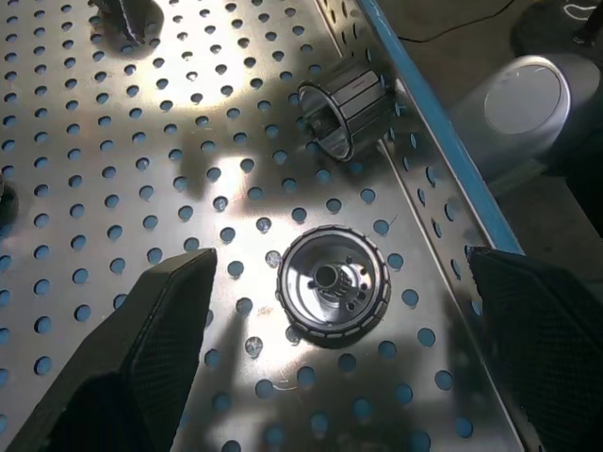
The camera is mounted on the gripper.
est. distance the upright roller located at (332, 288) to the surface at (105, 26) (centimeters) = 19.3
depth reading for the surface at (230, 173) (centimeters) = 16.3
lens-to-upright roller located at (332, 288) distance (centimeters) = 13.6
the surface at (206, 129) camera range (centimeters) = 17.3
